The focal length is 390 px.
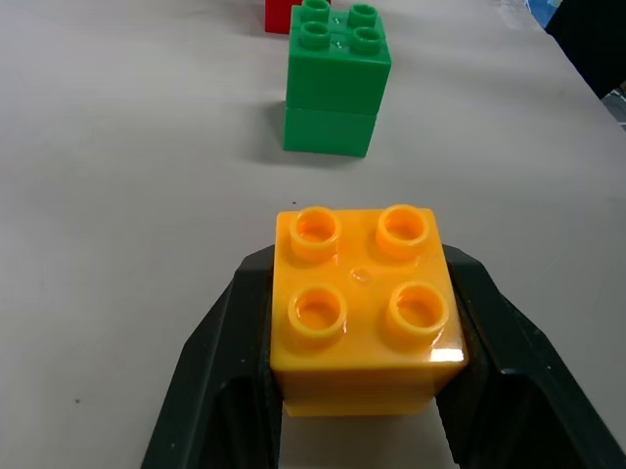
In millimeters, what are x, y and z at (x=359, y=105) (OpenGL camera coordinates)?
(15, 42, -124)

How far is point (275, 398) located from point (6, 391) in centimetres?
6.2

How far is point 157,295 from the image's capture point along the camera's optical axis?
0.319 feet

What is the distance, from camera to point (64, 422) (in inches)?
3.13

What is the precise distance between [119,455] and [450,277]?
0.247 ft

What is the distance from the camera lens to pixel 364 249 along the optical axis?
7.5 cm

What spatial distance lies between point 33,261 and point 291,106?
0.283ft

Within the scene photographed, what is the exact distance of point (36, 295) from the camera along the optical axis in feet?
0.314

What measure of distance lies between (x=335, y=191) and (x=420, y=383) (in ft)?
0.246

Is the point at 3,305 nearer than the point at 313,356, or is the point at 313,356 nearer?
the point at 313,356

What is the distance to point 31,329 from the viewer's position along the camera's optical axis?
3.57 inches

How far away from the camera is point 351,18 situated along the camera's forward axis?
122mm

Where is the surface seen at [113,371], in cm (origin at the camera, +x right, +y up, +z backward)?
(-4.5, -3.1, -8.6)

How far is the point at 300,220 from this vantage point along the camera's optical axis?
2.95 inches

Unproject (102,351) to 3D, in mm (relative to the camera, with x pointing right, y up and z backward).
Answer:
(-49, -27, -89)

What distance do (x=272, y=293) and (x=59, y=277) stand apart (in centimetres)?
6.3

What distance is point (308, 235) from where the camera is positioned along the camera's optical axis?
7.7 cm

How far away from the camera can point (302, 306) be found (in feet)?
0.216

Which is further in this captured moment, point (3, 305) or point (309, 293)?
point (3, 305)

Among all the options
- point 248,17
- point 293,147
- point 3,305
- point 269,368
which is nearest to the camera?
point 269,368

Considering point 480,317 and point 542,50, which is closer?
point 480,317

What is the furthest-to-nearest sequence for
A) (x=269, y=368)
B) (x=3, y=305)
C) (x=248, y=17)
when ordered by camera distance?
(x=248, y=17)
(x=3, y=305)
(x=269, y=368)

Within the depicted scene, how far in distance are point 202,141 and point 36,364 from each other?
84 millimetres
